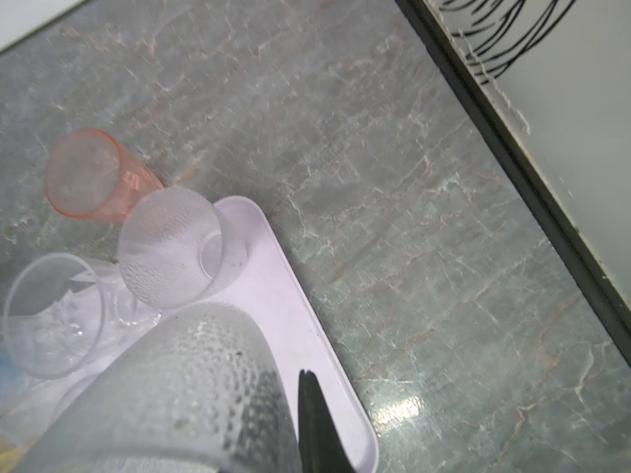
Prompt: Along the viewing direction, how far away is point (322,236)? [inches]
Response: I'd estimate 10.6 inches.

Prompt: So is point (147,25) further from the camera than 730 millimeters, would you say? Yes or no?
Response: No

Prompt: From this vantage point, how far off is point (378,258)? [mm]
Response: Approximately 264 millimeters.

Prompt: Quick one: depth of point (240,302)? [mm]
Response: Looks like 257 millimeters.

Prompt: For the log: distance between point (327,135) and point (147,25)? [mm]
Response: It comes to 269 millimeters.

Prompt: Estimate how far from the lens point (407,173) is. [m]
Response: Looks like 0.275 meters.

